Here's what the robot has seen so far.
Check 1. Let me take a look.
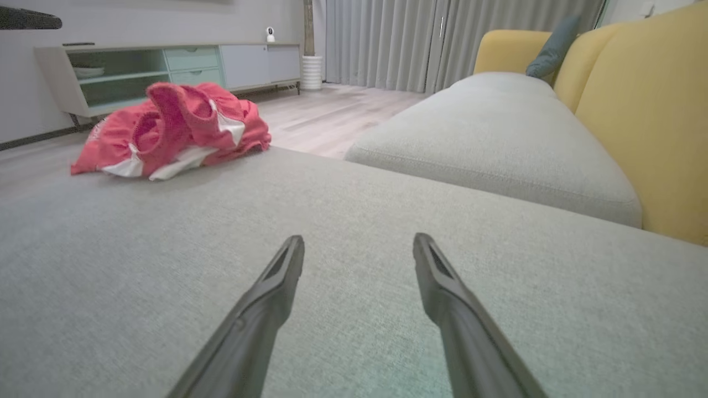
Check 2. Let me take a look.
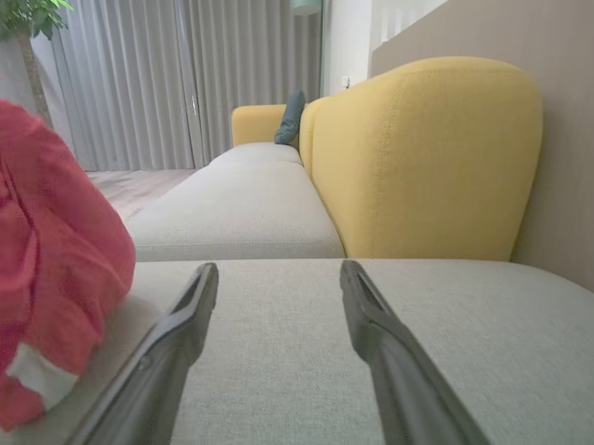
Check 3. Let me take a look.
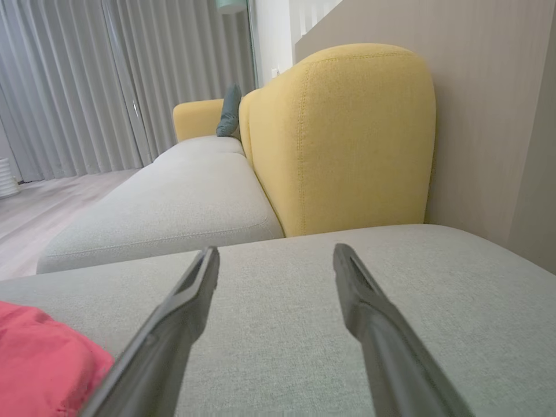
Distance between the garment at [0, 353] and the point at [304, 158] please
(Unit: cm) 50.1
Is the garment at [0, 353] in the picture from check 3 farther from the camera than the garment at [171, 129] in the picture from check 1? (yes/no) No
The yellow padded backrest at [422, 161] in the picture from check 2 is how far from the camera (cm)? 54.8
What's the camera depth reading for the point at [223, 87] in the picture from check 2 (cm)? 359.7
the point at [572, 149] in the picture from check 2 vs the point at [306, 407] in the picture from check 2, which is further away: point at [572, 149] in the picture from check 2
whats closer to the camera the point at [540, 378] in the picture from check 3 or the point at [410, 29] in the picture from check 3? point at [540, 378] in the picture from check 3
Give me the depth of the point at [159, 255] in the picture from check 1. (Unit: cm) 20.6
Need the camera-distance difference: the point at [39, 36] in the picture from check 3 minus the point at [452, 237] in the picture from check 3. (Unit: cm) 263.6
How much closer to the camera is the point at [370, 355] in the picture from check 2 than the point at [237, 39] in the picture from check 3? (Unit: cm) 339.6
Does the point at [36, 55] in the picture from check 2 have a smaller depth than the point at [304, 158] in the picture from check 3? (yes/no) No
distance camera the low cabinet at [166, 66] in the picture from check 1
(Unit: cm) 181.0
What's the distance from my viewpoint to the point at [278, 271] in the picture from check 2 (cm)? 43.2
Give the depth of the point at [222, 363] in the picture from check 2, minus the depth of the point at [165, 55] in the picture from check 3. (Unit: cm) -314.6
